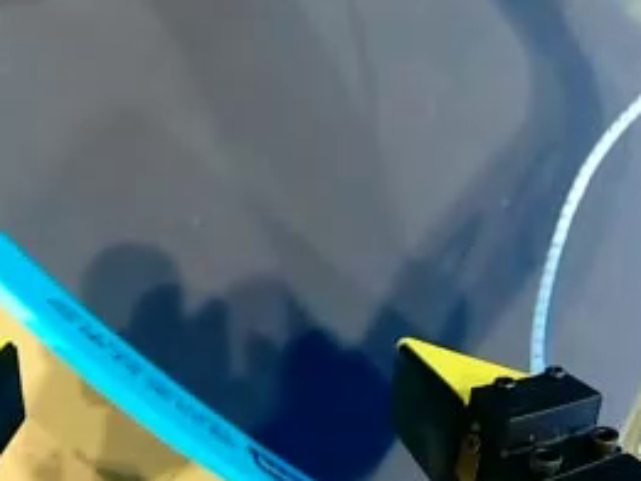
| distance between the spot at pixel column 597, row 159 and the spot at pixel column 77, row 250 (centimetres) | 50.9 |
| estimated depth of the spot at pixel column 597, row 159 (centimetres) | 50.4 |
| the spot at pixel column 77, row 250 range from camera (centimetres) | 35.1 |
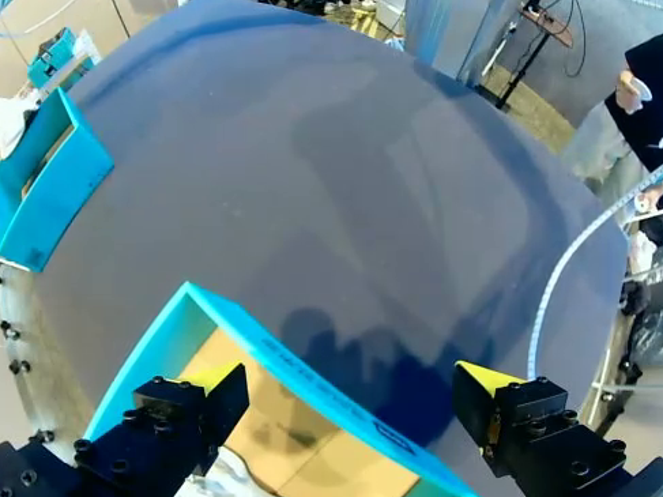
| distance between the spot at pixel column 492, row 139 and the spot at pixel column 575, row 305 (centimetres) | 36.4 |
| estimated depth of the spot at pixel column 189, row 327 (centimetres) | 28.8 |
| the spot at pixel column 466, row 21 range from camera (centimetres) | 60.7 |
